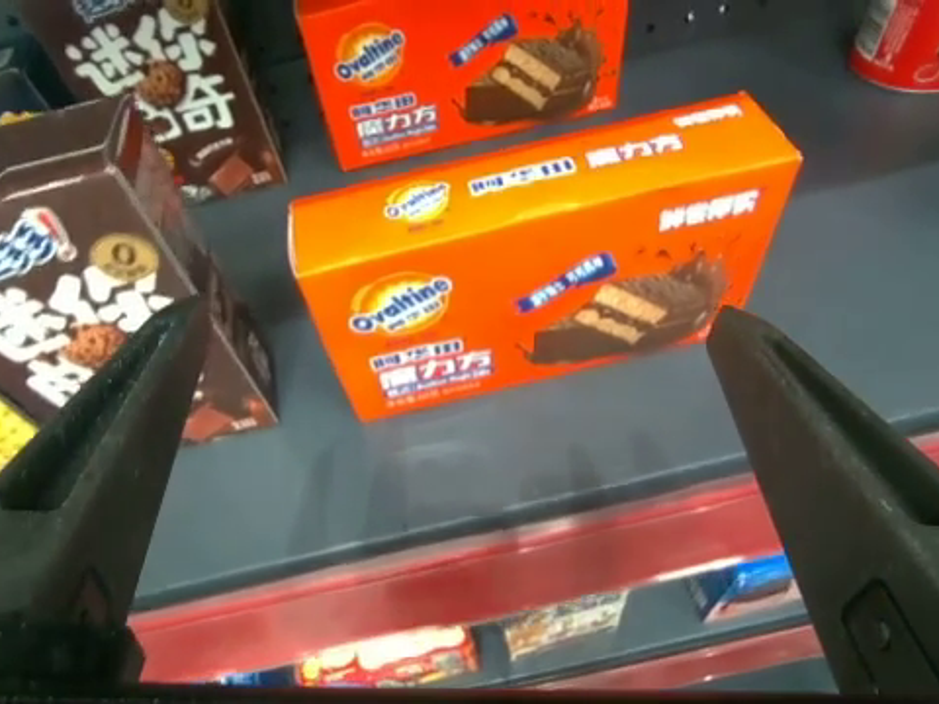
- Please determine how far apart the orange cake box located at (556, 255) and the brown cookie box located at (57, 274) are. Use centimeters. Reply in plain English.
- distance from the orange cake box located at (556, 255) to the brown cookie box located at (57, 274) is roughly 17 cm
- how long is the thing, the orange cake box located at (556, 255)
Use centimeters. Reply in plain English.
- The maximum extent of the orange cake box located at (556, 255) is roughly 17 cm.
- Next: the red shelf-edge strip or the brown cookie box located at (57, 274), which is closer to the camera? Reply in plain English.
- Of the red shelf-edge strip and the brown cookie box located at (57, 274), the lower depth value goes to the brown cookie box.
